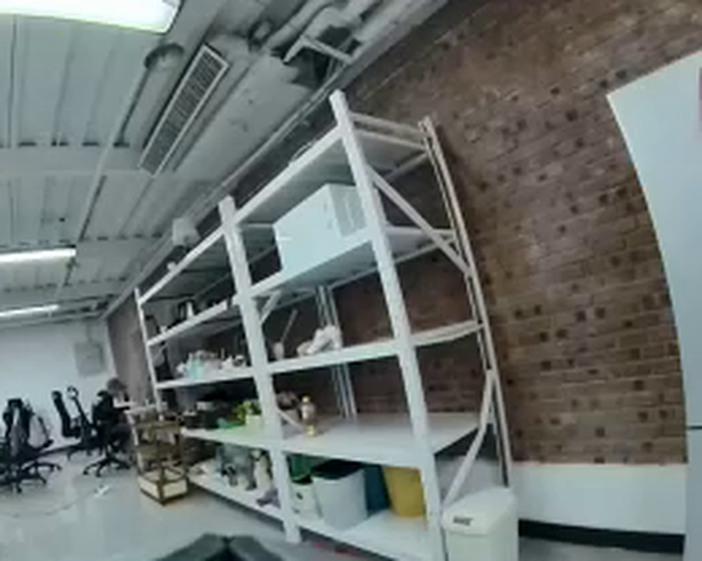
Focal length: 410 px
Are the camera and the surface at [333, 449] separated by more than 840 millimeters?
yes
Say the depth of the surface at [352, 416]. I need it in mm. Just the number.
2375
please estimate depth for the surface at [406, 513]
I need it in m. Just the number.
1.748
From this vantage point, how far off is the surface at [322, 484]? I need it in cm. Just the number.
175.0
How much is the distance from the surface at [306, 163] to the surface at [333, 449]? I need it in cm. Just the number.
124.3
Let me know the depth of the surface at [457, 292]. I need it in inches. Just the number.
79.5
